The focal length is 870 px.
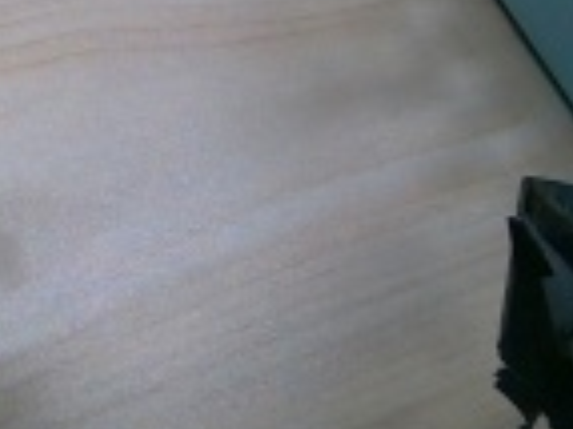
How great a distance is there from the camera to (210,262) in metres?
0.129

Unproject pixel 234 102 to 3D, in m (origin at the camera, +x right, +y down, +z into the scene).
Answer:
(-0.009, -0.019, 0.143)

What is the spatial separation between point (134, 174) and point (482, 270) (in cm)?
5.5

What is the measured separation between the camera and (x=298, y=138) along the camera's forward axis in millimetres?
143

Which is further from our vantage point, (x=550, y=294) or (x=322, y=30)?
(x=322, y=30)

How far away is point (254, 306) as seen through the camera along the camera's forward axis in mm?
128

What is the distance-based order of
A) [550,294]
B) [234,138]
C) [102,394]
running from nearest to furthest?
[550,294], [102,394], [234,138]

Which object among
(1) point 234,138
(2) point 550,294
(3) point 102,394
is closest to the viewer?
(2) point 550,294

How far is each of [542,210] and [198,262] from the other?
0.053m

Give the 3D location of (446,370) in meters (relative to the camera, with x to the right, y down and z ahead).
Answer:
(0.022, 0.022, 0.130)

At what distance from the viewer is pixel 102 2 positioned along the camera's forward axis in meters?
0.147

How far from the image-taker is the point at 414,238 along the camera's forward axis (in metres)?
0.139

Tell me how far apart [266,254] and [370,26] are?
0.163 feet

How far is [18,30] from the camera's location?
14.1cm

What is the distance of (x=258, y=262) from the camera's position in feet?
0.430

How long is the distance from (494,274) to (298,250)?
3.0 cm

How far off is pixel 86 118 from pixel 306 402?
0.056 metres

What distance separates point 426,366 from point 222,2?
0.071 m

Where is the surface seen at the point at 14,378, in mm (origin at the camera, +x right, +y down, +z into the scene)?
(-37, 22, 115)

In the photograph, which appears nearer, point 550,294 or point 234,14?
point 550,294

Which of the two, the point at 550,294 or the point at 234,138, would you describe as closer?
the point at 550,294

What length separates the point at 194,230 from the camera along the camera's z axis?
13.1cm

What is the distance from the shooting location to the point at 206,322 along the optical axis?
12.5 centimetres
